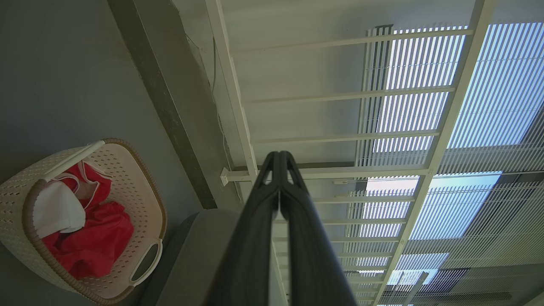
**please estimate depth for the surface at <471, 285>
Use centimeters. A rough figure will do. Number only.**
178

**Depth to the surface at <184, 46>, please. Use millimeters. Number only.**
761

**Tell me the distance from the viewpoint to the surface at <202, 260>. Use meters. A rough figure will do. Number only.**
0.58

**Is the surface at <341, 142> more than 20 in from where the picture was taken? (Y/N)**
Y

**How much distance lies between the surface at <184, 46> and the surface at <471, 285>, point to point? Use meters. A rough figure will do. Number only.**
2.93

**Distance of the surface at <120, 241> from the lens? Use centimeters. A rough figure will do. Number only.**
43

